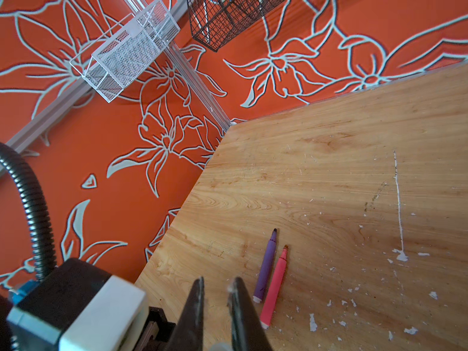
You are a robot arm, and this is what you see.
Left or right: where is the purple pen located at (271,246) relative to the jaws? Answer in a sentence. Relative to the end effector, the purple pen located at (271,246) falls on the right.
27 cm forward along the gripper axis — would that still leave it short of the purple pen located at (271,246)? no
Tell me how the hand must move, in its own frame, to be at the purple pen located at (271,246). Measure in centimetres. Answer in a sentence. In the end effector's own frame, reaching the purple pen located at (271,246) takes a move of 10.1 cm right, 18.9 cm down and 21.0 cm forward.
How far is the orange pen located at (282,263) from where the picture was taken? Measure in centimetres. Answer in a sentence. From the viewpoint of this photo, the orange pen located at (282,263) is 33.6 cm away.
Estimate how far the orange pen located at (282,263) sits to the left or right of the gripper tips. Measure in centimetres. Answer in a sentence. Lining my fingers up with the orange pen located at (282,263) takes a sideways move of 10.9 cm right.
